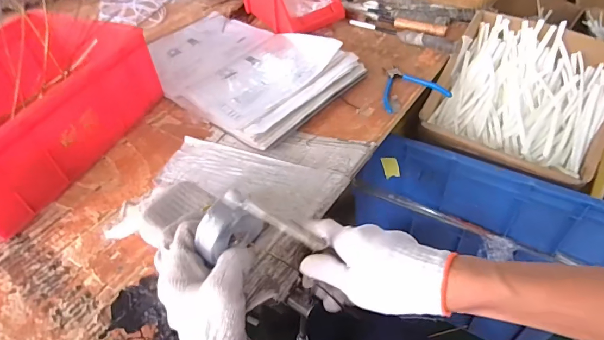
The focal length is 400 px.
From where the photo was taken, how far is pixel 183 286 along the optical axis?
14.00 inches

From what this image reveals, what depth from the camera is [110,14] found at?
3.567 ft

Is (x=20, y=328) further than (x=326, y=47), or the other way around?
(x=326, y=47)

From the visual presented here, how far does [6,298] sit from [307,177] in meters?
0.445

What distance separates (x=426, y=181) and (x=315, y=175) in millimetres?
319

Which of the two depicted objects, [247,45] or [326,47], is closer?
[326,47]

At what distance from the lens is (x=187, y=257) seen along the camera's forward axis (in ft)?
1.216

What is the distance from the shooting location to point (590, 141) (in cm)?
74.9

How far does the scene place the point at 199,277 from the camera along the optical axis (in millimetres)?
364

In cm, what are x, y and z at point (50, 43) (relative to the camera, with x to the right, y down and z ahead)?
(-46.4, -23.4, 73.5)

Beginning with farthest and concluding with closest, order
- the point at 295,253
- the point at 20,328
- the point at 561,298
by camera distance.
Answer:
the point at 20,328, the point at 295,253, the point at 561,298

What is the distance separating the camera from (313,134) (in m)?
0.705

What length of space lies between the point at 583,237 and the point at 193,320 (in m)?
0.725

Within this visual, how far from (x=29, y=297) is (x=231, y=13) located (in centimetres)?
77.7

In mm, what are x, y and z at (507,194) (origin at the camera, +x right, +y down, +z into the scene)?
(393, 47, 762)

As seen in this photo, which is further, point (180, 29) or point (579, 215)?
point (180, 29)

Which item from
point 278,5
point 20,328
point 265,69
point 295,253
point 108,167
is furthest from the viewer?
point 278,5

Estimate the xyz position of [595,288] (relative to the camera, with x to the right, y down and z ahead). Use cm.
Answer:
(21.9, 8.8, 29.8)

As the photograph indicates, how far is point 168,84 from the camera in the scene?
821mm

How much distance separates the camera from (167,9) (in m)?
1.098

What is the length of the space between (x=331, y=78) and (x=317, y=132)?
132 mm

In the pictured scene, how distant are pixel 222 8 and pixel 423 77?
566 mm

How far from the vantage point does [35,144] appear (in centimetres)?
59.2
